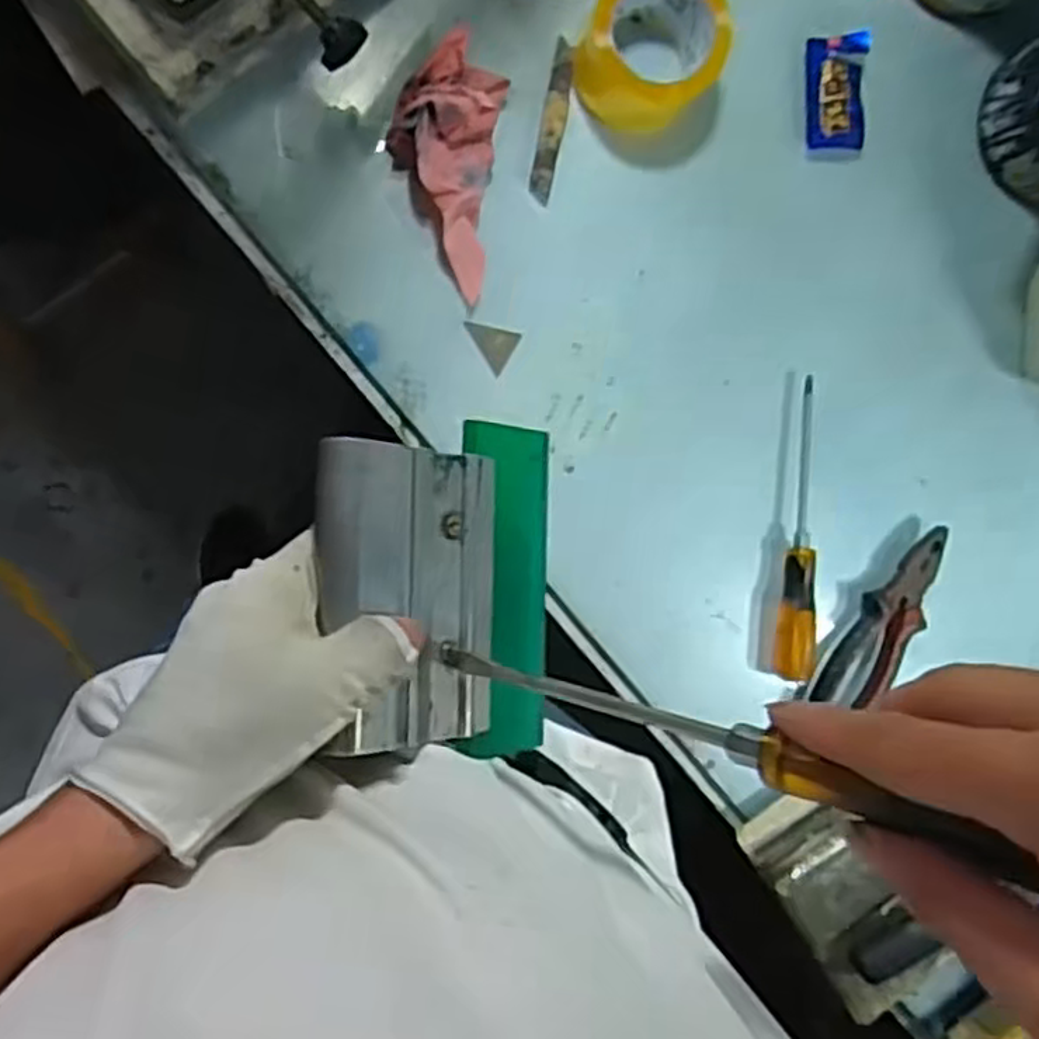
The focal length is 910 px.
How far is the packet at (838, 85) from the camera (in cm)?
73.7
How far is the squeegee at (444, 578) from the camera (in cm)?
40.3
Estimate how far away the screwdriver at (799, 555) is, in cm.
73.5
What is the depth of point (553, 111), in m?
0.714
